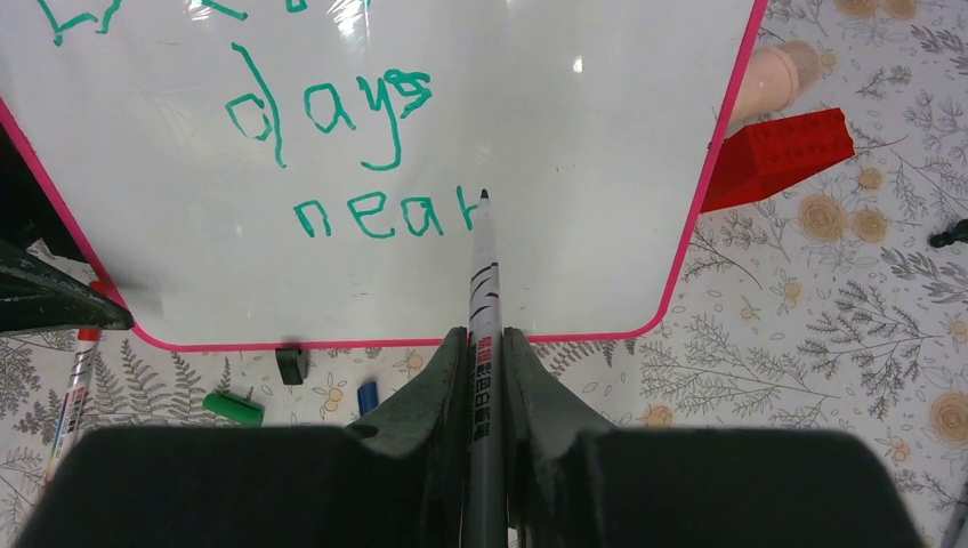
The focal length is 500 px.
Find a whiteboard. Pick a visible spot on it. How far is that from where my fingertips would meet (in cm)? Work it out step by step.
Where the fingertips would meet: pixel (485, 340), depth ≈ 14.9 cm
Whiteboard: pixel (230, 120), depth ≈ 23.0 cm
Ahead = object depth - fingertip depth = 23.0 - 14.9 = 8.1 cm
Right of the fingertips ≈ -12.1 cm
Down from the fingertips ≈ -9.3 cm
Straight-line distance = sqrt(ahead^2 + right^2 + down^2) = sqrt(8.1^2 + (-12.1)^2 + (-9.3)^2) = 17.3 cm
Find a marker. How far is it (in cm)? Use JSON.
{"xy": [485, 513], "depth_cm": 9.3}
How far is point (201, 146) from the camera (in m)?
0.237
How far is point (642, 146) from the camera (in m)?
0.255
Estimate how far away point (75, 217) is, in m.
0.255
